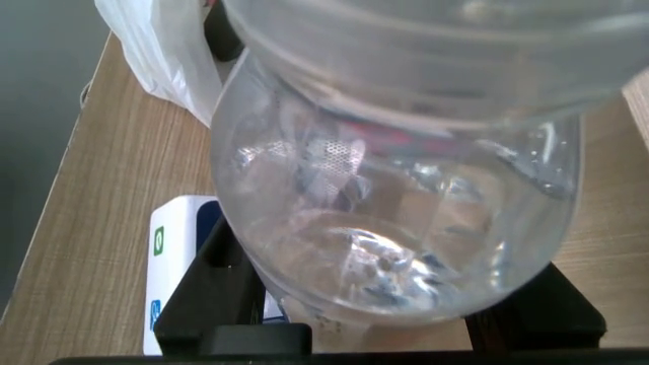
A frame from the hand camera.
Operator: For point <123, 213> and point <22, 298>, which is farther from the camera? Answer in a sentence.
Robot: Between point <123, 213> and point <22, 298>, the more distant from the lens is point <123, 213>.
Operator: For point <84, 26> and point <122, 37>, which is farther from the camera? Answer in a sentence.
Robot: Between point <84, 26> and point <122, 37>, the more distant from the lens is point <84, 26>.
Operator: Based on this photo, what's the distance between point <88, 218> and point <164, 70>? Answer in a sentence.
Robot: The 3D distance between point <88, 218> and point <164, 70> comes to 4.7 inches.
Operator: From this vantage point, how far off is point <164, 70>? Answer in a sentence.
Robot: The depth of point <164, 70> is 8.8 inches.
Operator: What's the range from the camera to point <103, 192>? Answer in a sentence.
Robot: Measured from the camera, point <103, 192> is 9.7 inches away.
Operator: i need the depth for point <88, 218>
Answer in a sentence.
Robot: From the lens, point <88, 218> is about 9.4 inches away.
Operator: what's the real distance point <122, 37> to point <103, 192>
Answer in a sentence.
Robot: The direct distance between point <122, 37> and point <103, 192> works out to 4.6 inches.
